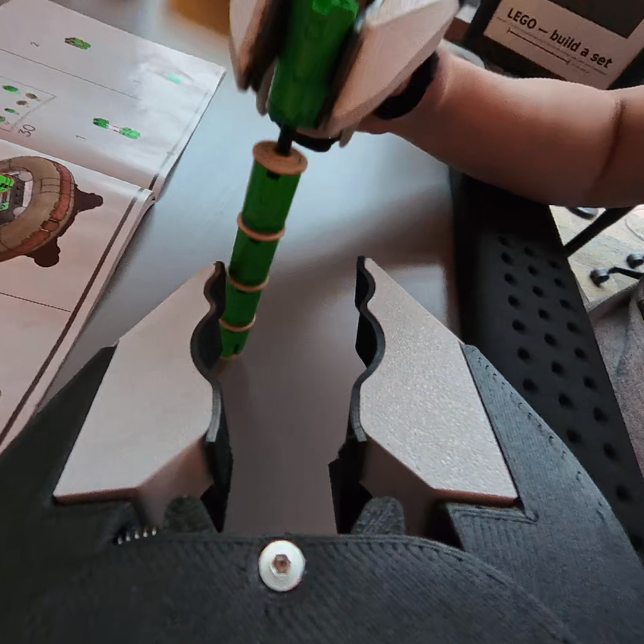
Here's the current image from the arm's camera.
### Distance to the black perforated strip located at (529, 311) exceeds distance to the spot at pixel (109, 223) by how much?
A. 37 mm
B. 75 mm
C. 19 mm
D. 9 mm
B

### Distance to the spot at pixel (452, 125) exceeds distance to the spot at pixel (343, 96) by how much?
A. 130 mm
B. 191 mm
B

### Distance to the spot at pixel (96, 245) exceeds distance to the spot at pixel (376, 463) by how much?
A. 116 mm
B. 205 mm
A

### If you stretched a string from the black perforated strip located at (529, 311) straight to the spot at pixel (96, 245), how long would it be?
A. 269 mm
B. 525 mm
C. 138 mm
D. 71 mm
A

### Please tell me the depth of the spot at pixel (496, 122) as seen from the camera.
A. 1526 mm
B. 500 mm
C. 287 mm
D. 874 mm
C

